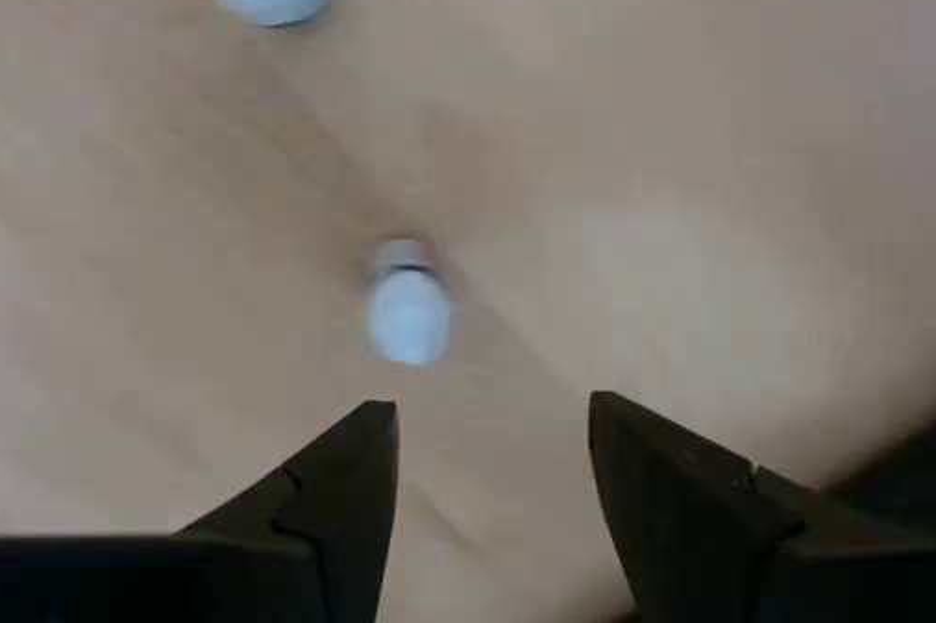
[request] For this image, determine the depth of the small bottle at column 407, row 302. Answer in centimeters.
[reply] 15.6cm
[request] So is the small bottle at column 407, row 302 left of the fingers, or right of them?
[reply] left
[request] in gripper frame, up/down to the small bottle at column 407, row 302? Answer in centimeters.
[reply] up 0.3cm
